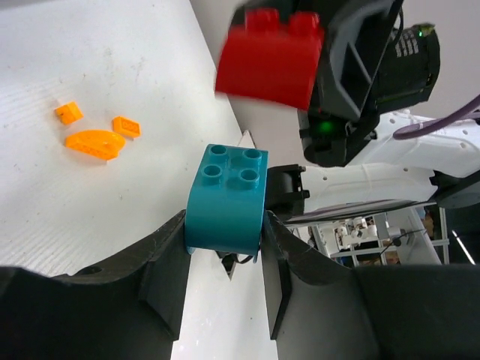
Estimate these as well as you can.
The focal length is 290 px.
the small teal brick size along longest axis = 5.4 cm
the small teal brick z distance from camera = 12.7 cm
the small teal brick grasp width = 3.3 cm
